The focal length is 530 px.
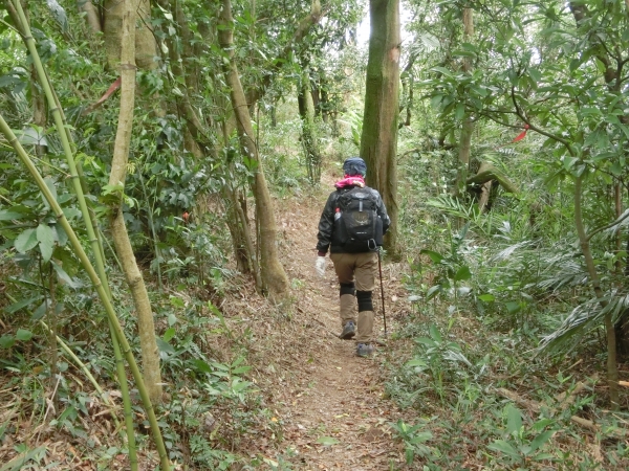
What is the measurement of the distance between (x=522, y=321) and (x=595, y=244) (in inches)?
38.7

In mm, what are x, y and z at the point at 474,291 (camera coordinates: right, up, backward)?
(1747, -613, -5836)

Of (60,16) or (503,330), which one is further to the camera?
(503,330)

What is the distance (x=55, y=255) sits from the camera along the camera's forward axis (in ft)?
7.98

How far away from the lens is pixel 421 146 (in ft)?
44.8

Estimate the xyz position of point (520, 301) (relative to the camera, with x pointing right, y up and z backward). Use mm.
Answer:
(1989, -643, -5156)

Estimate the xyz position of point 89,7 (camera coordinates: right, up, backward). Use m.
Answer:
(-2.01, 2.04, -4.78)

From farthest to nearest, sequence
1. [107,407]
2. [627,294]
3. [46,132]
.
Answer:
1. [627,294]
2. [107,407]
3. [46,132]

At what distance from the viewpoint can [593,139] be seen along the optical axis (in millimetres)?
3238

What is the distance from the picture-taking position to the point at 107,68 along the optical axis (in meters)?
4.73

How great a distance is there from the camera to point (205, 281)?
5289 millimetres

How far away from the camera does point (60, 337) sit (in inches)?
128

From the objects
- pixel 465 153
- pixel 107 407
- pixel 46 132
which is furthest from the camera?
pixel 465 153

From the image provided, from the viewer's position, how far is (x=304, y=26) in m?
10.9

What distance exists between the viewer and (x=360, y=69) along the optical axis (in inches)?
699

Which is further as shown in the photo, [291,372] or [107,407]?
[291,372]

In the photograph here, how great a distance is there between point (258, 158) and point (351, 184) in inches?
44.0

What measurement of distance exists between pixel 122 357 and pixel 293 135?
44.7ft

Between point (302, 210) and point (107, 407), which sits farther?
point (302, 210)

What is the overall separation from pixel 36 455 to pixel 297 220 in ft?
30.8

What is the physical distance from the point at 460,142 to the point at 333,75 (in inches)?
270

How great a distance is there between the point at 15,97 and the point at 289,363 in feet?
11.0

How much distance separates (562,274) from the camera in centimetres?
447
